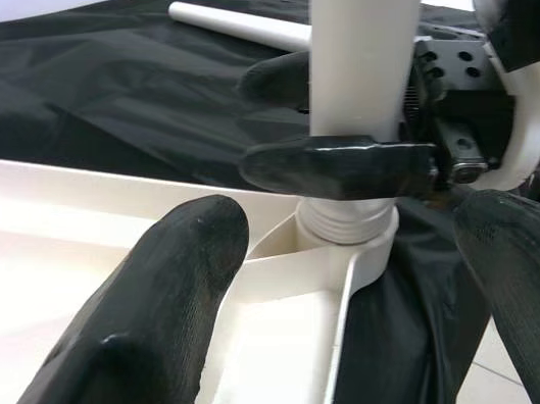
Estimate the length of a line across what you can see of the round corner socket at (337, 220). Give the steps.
Actual span ≈ 4.7 cm
Edge pixels: (296, 220), (390, 222)
Span in pixels = sqrt((390 - 296)^2 + (222 - 220)^2) = 94 px
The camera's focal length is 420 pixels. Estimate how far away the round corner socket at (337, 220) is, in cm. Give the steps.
Depth = focal length * actual span / span in pixels = 420 * 4.7 / 94 = 21.0 cm
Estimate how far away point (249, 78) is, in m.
0.200
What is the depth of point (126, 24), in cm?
63.1
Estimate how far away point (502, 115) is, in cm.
15.6
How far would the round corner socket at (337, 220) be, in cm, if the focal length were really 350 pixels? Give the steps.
Depth = focal length * actual span / span in pixels = 350 * 4.7 / 94 = 17.5 cm
